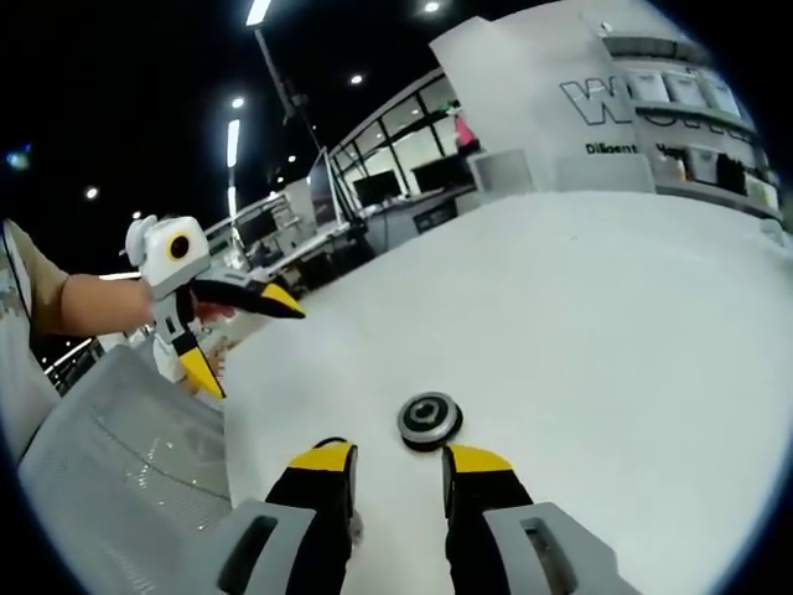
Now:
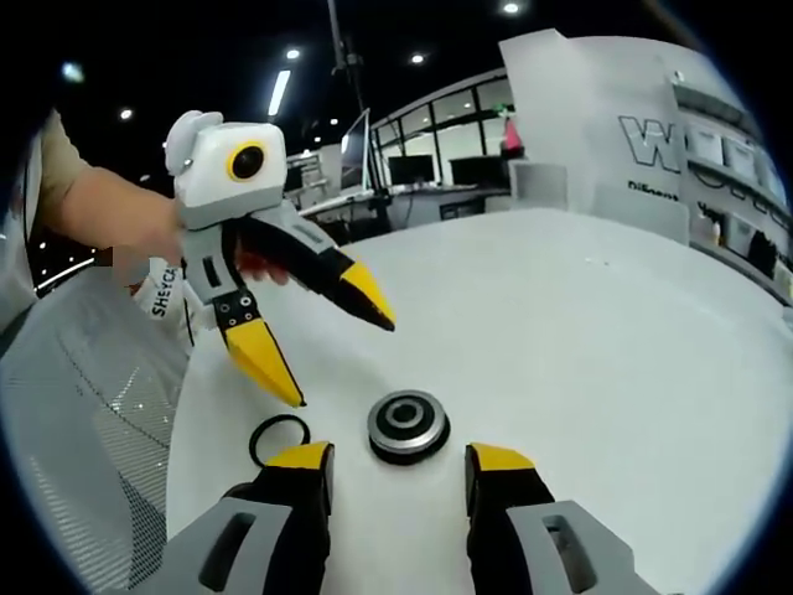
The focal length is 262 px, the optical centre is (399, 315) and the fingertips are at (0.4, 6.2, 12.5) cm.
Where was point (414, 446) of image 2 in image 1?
[436, 434]
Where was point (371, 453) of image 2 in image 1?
[403, 445]
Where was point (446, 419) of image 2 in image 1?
[458, 409]
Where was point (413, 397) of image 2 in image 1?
[430, 397]
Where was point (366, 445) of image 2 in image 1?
[398, 441]
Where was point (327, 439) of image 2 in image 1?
[352, 442]
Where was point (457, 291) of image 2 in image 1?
[448, 301]
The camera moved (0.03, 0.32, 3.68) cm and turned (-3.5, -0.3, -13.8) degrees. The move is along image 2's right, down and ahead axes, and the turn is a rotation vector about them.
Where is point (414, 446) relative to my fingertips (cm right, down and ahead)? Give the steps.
In image 1: (436, 434)
Lens distortion: small
Without the rotation = (436, 434) rotated by (3.5, 0.3, 13.8) degrees = (410, 421)
Shift in y = 421 - 446 = -25 px
Pixels from centre = 421 - 315 = 106 px
Depth = (focal length * move down - pixels from centre * move ahead) / shift = (262 * 0.32 - 106 * 3.68) / (-25) = (83.84 - 390.08) / (-25) = -306.24 / (-25) = 12.2 cm
Right of the camera ~ 0.8 cm
Down from the camera ~ 6.7 cm
Offset = (right, down, depth) - fingertips = (0.8, 6.7, 12.2) - (0.4, 6.2, 12.5) = (0.4, 0.5, -0.3) cm
Is that point where the fingertips would close? yes
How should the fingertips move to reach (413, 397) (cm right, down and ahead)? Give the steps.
In image 1: (430, 397)
Lens distortion: too large to triangulate
Depth by eye ~ 14.2 cm
Right of the camera ~ 0.8 cm
Down from the camera ~ 4.6 cm
Offset = (right, down, depth) - fingertips = (0.8, 4.6, 14.2) - (0.4, 6.2, 12.5) = (0.4, -1.6, 1.7) cm
Is that point where the fingertips would close? no
